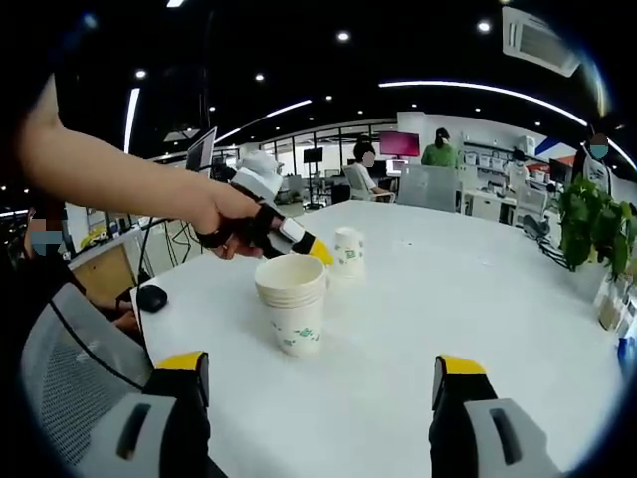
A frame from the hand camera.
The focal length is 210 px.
**Question:** Give me the range from the camera to pixel column 316, row 368.
**Answer:** 214 mm

**Question:** How far does pixel column 213, row 105 lie from the point of view of this shot?
**Answer:** 3088 mm

**Question:** What's the z-distance of pixel column 481, row 163 from the camera?
**Answer:** 3243 mm

